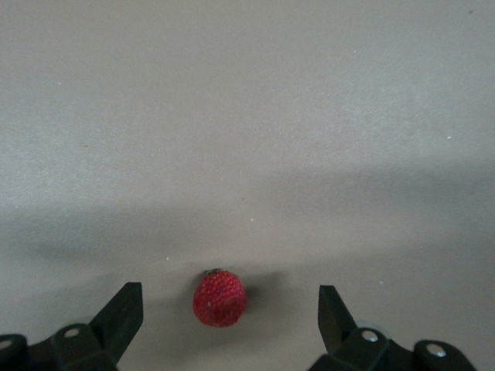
Input: Gripper needs to face the red strawberry near 220,297. What's the shift across and up/down? No need to be exact. Spell it out.
Output: Six millimetres left / zero millimetres up.
